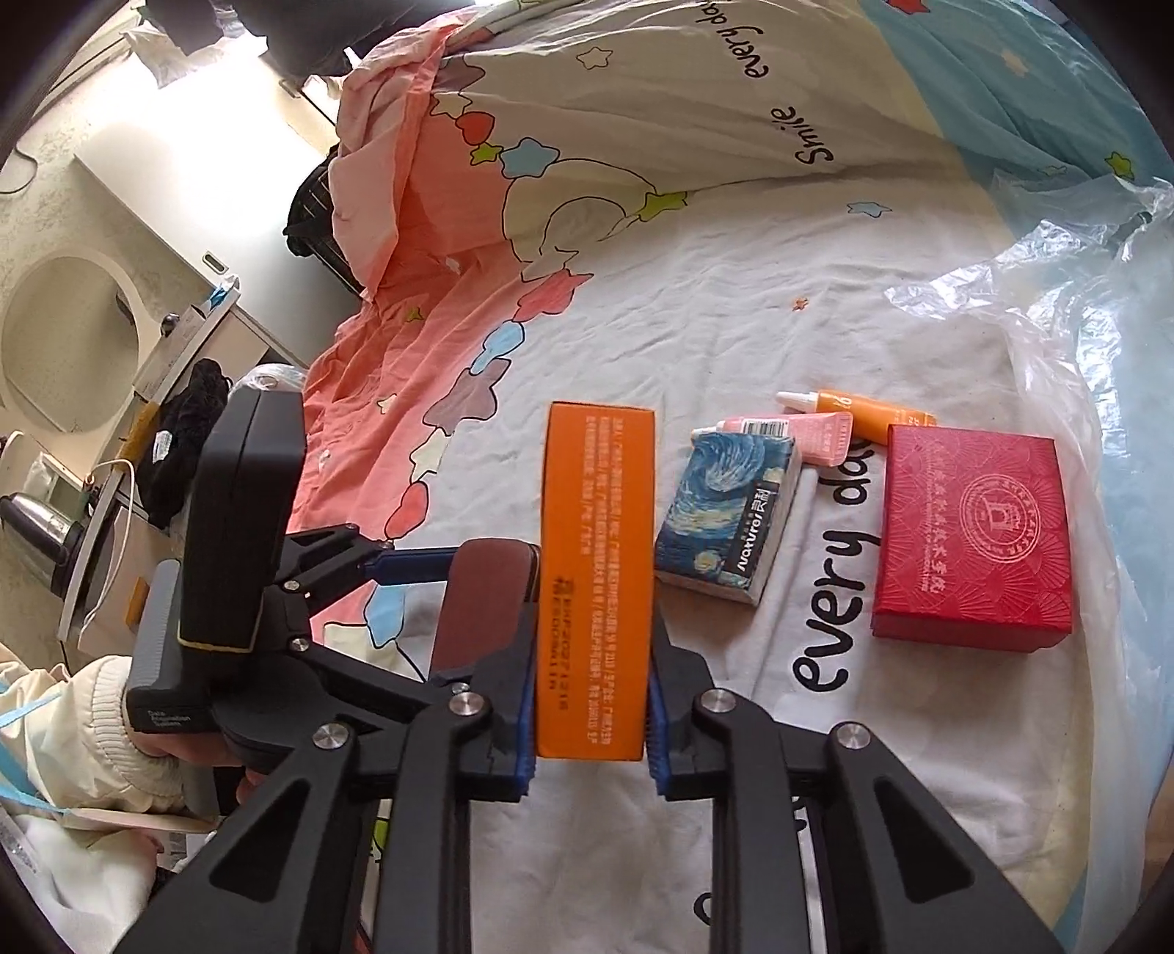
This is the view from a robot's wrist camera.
Relative to the orange tube @ (870, 415), which way is the orange box @ (601, 452) in the photo: right or left? -> Left.
Would the orange box @ (601, 452) be narrow enough to fit between fingers spread 2 in apart? Return a boolean. -> True
To be at the orange box @ (601, 452), must the orange tube @ (870, 415) go farther from the camera or closer to it? -> Closer.
